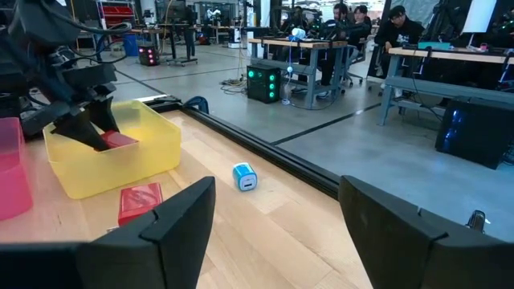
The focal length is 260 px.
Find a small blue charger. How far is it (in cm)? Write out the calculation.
Pixel: (244, 177)
Edges: (240, 163), (249, 190)
Apparent size = sqrt((249 - 240)^2 + (190 - 163)^2) = 28 px
True size ≈ 4.4 cm
Distance = focal length * true size / apparent size = 260 * 4.4 / 28 = 40.9 cm
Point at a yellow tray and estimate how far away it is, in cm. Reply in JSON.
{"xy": [148, 156], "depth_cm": 42.6}
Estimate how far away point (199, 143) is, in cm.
55.0
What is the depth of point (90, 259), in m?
0.038
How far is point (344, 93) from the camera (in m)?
4.035
